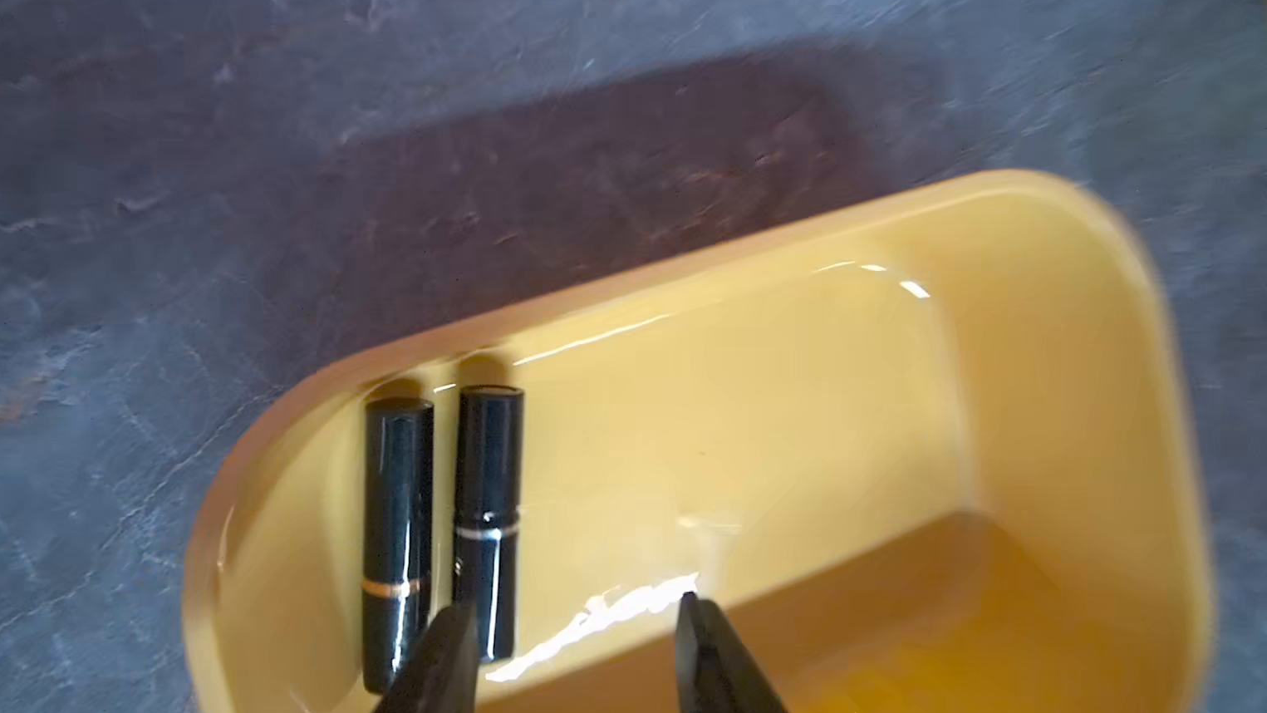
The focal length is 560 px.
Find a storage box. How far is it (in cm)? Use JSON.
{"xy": [1080, 353], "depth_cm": 16.4}
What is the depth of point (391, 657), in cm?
16.1
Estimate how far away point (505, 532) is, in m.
0.164
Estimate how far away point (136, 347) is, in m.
0.168
